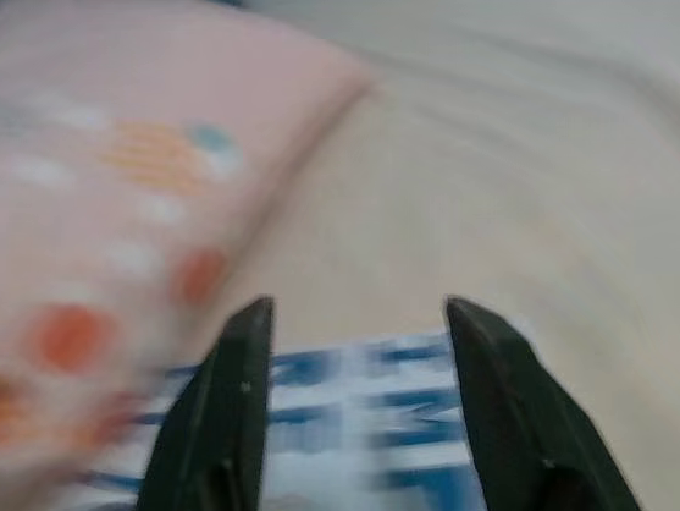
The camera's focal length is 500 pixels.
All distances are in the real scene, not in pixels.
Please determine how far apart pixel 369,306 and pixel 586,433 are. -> 0.21 m
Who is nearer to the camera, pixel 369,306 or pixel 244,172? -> pixel 369,306
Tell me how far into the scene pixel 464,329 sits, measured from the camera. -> 0.10 m
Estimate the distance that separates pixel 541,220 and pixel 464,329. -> 0.24 m
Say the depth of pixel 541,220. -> 0.32 m
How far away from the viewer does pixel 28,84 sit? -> 0.30 m
